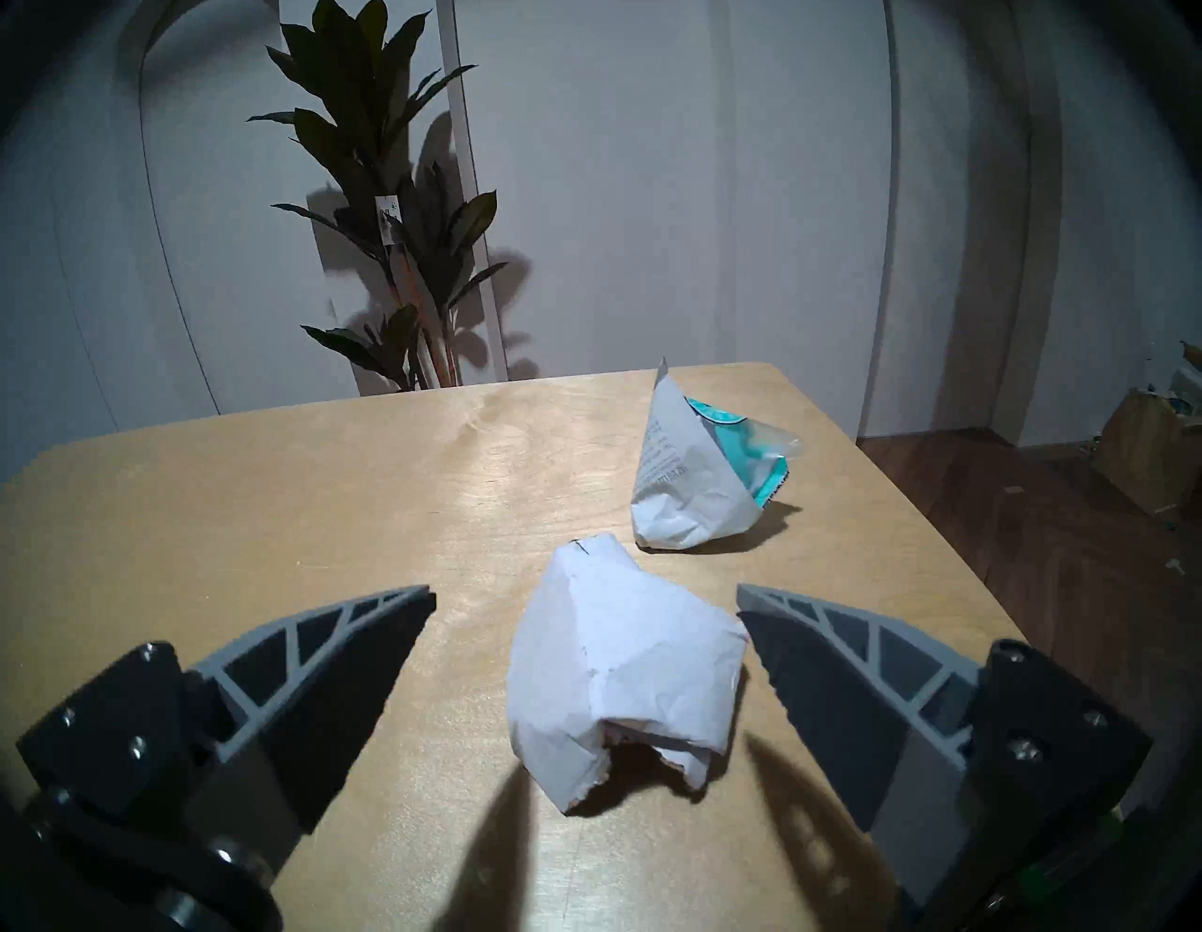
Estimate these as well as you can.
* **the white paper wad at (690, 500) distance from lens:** 25 cm
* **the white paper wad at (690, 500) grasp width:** 7 cm
